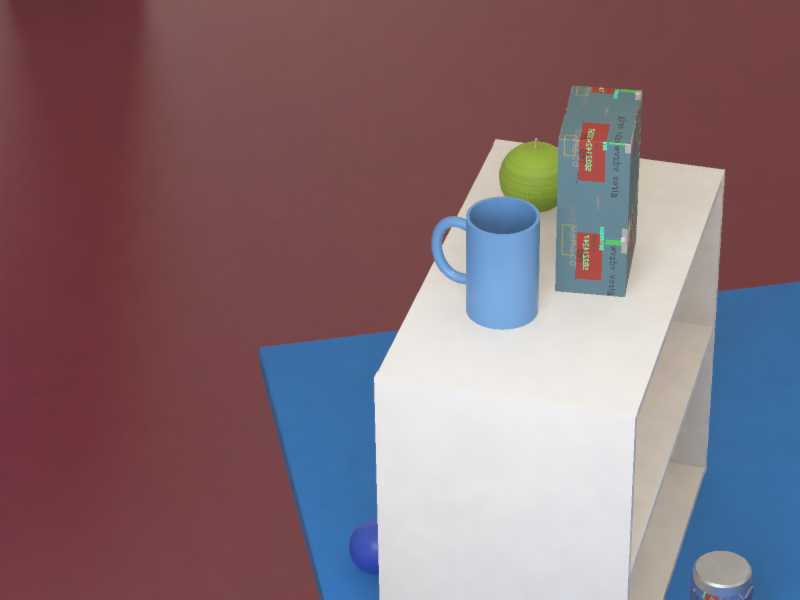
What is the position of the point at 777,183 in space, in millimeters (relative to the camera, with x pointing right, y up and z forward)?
(708, 219, 4951)

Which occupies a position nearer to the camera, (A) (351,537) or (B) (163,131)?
(A) (351,537)

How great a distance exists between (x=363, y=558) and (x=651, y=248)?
0.441 metres

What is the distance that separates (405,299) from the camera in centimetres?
464.6

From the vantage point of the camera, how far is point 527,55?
537.9 cm

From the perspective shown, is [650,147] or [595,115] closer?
[595,115]

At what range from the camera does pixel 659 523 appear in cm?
272.4

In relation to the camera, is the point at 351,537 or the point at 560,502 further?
the point at 351,537

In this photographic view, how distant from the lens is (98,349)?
4532mm

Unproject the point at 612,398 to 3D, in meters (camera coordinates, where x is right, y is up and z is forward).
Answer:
(0.185, -0.086, 2.292)

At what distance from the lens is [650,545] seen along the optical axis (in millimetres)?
2695

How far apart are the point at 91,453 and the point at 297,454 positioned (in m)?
1.495

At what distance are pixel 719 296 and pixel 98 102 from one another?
2.398 m

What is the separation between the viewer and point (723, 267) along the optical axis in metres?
4.716

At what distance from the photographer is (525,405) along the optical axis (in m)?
2.291

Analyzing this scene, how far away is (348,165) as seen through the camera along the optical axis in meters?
5.029

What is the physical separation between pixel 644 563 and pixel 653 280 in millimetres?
364
